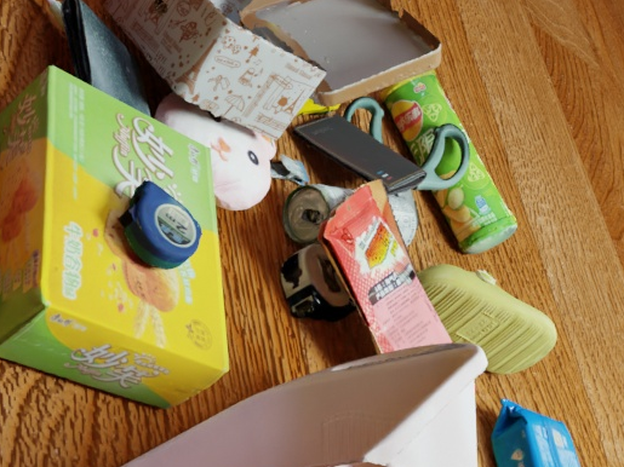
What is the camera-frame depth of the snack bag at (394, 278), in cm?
99.1
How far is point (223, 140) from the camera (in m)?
0.955
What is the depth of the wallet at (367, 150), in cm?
113.8
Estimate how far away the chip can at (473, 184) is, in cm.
128.1
